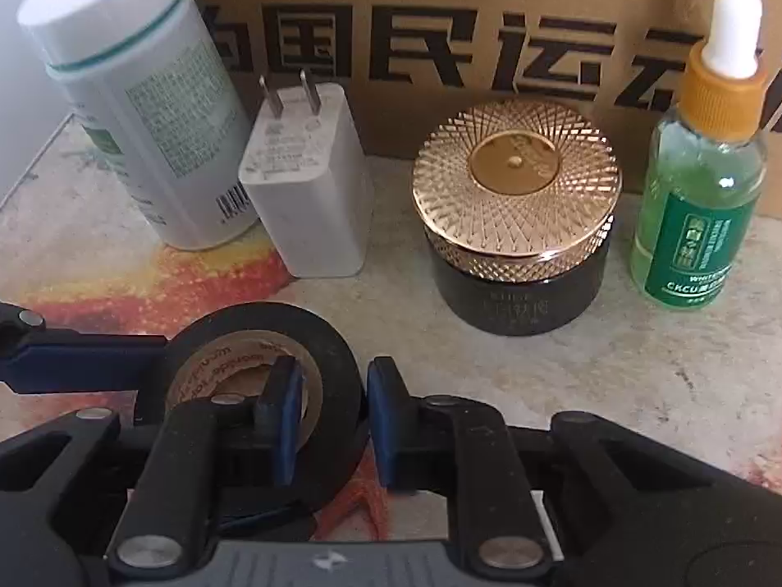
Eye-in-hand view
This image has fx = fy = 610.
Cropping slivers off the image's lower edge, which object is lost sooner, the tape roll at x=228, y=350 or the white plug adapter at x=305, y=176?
the tape roll

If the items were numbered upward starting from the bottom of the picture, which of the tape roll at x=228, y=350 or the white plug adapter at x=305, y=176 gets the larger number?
the white plug adapter

